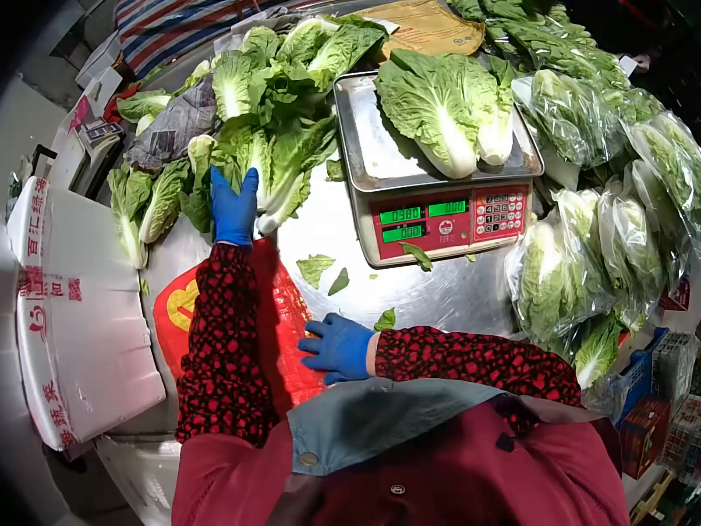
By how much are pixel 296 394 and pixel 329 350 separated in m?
0.131

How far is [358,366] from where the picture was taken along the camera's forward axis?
1.198ft

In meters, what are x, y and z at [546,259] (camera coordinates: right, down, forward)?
(0.345, -0.011, 0.385)

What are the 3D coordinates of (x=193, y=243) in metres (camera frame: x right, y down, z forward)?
(-0.329, -0.044, 0.495)

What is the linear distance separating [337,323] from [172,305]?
1.139ft

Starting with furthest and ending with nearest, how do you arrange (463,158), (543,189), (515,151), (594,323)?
(594,323) > (543,189) > (515,151) > (463,158)

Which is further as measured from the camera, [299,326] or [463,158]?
[299,326]

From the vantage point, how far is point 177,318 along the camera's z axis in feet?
1.497

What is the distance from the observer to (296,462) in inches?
6.92

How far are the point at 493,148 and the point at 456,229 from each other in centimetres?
15.4

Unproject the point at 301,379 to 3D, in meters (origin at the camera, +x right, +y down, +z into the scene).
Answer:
(-0.091, 0.207, 0.447)

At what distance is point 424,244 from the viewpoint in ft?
1.439

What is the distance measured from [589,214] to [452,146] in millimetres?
311

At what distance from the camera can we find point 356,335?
15.29 inches

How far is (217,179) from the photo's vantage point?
0.356 meters

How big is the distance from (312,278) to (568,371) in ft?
1.352

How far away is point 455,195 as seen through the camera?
1.290 feet

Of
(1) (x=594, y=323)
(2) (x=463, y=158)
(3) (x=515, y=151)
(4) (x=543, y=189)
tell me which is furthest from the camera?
(1) (x=594, y=323)

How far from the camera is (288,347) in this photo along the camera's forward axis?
1.500 feet

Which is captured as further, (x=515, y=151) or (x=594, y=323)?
(x=594, y=323)

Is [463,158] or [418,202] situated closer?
[463,158]

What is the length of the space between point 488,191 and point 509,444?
374 millimetres

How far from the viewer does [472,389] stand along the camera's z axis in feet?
0.692
